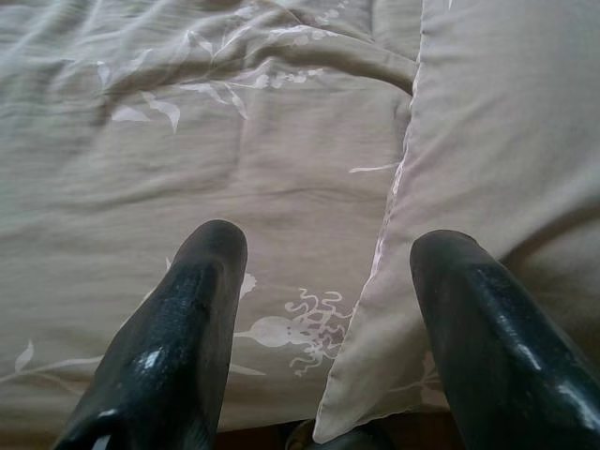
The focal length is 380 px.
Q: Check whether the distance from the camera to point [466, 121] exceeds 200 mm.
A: Yep
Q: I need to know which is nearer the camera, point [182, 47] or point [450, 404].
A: Point [450, 404] is nearer.
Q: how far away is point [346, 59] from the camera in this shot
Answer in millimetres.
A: Close to 358 mm.
